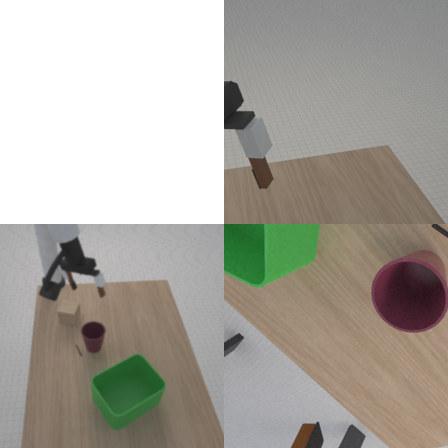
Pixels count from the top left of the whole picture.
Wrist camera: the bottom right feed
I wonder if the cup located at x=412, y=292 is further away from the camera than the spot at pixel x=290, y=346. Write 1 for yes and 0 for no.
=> 0
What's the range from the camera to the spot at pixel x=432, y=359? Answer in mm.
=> 316 millimeters.
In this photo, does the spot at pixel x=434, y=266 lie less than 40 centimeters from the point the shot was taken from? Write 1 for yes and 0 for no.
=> 1
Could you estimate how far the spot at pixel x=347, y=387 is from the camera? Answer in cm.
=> 44.9 centimeters.
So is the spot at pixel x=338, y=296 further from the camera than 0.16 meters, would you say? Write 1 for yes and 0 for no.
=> 1
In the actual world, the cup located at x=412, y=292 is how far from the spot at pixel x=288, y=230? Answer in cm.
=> 14.9 centimeters.
